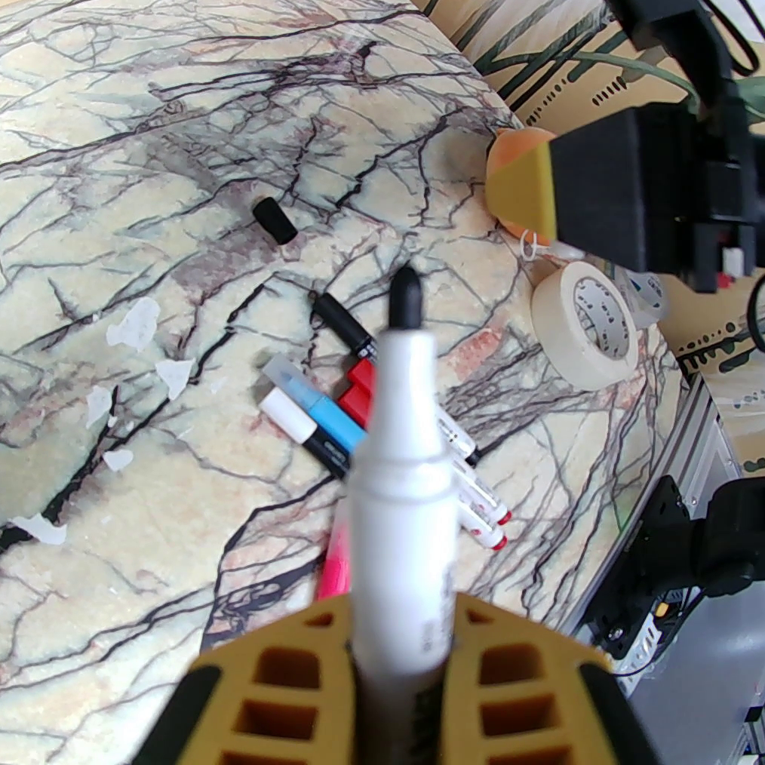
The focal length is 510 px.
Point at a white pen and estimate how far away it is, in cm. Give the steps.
Pixel: (401, 495)
Edges: (351, 517), (457, 514)
Size in pixels = √((457 - 351)² + (517 - 514)²) = 106 px
Physical size ≈ 1.3 cm
Depth = focal length × physical size / size in pixels = 510 × 1.3 / 106 = 6.3 cm
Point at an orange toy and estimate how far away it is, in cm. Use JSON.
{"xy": [509, 141], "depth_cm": 39.7}
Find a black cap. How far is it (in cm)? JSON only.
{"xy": [268, 213], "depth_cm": 30.4}
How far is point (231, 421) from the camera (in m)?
0.26
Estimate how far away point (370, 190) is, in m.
0.38
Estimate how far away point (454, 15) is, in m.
0.59
